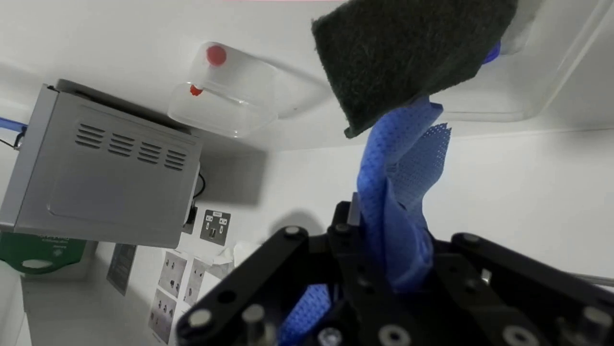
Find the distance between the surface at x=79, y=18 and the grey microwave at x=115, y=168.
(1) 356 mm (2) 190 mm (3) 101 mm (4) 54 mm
1

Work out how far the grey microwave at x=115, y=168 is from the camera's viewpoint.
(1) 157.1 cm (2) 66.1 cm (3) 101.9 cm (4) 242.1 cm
2

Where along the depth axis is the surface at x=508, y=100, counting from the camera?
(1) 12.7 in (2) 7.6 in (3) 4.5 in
1

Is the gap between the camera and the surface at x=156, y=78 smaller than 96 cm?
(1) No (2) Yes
2

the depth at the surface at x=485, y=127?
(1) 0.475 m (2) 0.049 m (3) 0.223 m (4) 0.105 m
1

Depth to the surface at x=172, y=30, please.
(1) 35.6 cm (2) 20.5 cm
1

